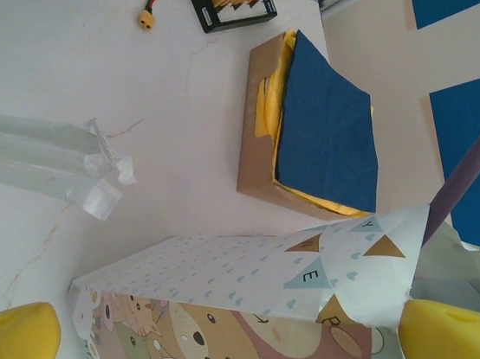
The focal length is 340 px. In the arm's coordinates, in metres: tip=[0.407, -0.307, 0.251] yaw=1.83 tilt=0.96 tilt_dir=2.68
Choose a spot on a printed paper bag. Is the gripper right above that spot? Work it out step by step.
Printed paper bag: at (243, 317)
Going straight down, the gripper lands at: (23, 286)
Gap right in the image ~ 0.030 m
Gap up in the image ~ -0.005 m
Image right, in the arm's axes = (cos(yaw), sin(yaw)) = (cos(1.83), sin(1.83)) = (-0.256, 0.967)
Image up, in the arm's axes = (-sin(yaw), cos(yaw)) = (-0.967, -0.256)
Move = gap right * image right + gap up * image up = 0.030 * (-0.256, 0.967) + (-0.005) * (-0.967, -0.256) = (-0.003, 0.030) m
Target = tip + move = (0.407, -0.307) + (-0.003, 0.030) = (0.404, -0.277) m
Length of the move = sqrt((-0.003)**2 + 0.030**2) = 0.030 m
Lined up (within 0.02 m)? 0.030 >= 0.02, so no
